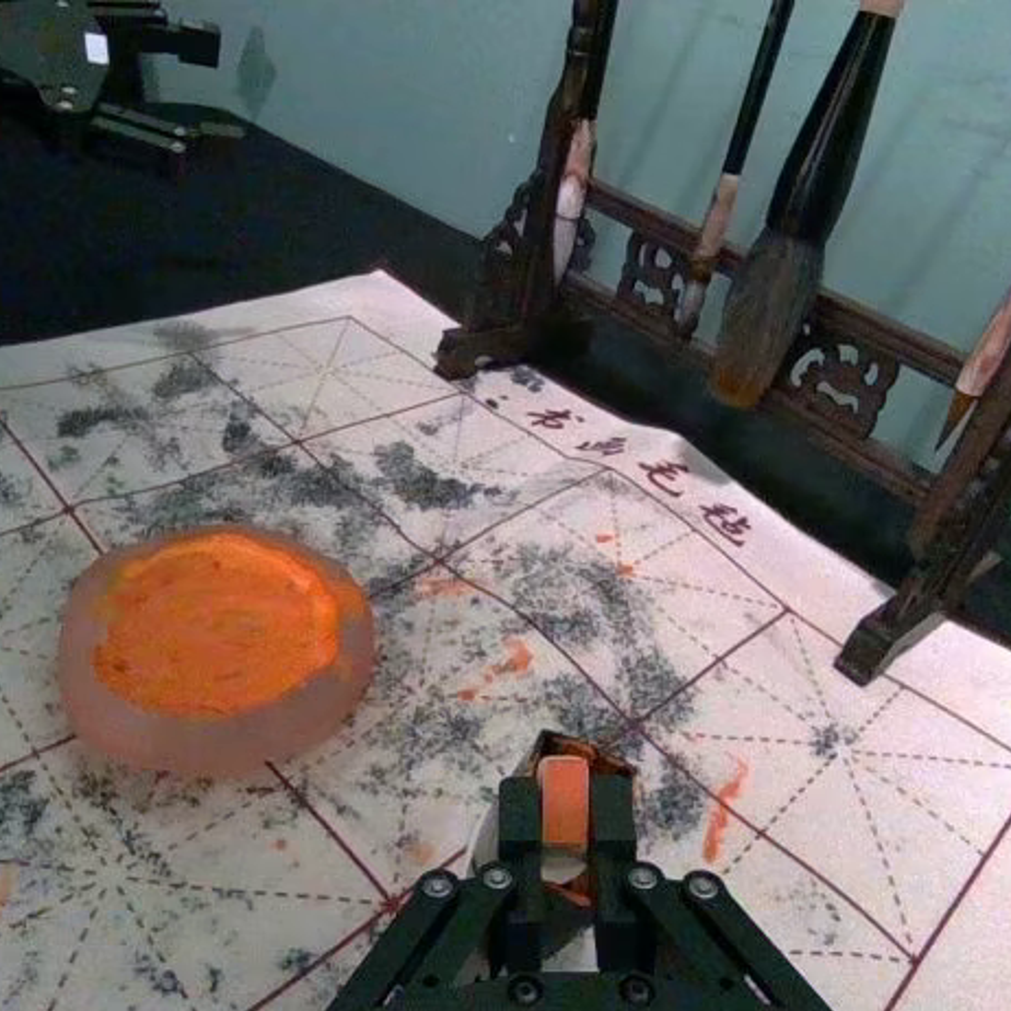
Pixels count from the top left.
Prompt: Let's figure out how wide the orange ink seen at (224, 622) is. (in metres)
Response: 0.073 metres

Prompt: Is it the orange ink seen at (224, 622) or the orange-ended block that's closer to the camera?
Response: the orange-ended block

